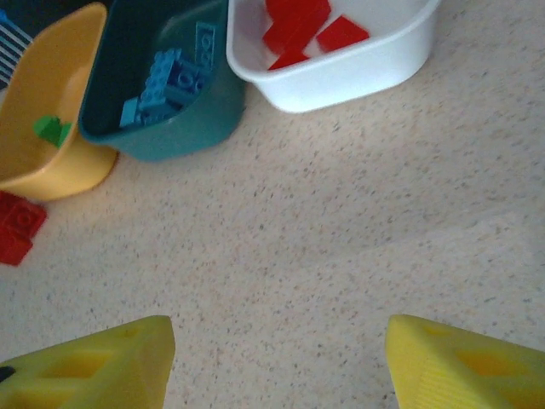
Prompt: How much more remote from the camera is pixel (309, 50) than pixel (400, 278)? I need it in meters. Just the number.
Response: 0.097

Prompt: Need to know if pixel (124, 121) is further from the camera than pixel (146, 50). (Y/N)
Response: N

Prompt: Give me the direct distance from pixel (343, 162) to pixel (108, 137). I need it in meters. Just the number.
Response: 0.207

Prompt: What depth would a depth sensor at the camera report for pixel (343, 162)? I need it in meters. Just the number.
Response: 0.263

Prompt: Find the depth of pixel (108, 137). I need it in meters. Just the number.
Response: 0.296

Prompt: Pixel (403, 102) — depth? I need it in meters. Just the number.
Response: 0.260

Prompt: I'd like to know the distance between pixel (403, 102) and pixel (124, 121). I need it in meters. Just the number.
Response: 0.272

